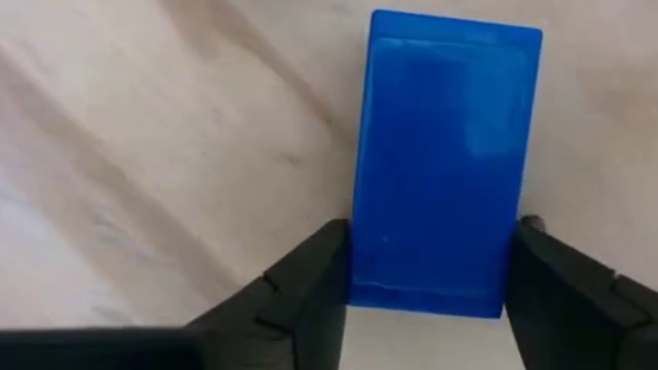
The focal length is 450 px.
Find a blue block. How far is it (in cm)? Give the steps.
Pixel: (451, 67)
Edge pixels: (425, 311), (457, 19)
Apparent span = √((457 - 425)² + (311 - 19)²) = 294 px
Real span ≈ 6.1 cm
Depth = focal length · real span / apparent span = 450 · 6.1 / 294 = 9.3 cm
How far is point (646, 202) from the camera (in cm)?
11.5
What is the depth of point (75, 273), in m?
0.12
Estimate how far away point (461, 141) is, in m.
0.09
